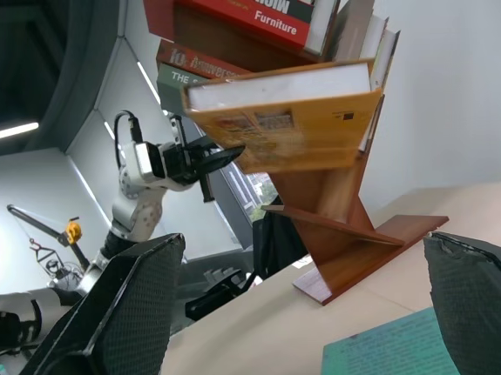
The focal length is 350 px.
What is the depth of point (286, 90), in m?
0.308
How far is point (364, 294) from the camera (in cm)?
50.9
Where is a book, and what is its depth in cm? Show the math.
Position in the image: (302, 117)
Endpoints: (201, 128), (374, 111)
Size in the image = sqrt((374 - 201)^2 + (128 - 111)^2) = 174 px
Physical size ≈ 17.6 cm
Distance from the camera = focal length * physical size / size in the image = 350 * 17.6 / 174 = 35.4 cm
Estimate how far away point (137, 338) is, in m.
0.070
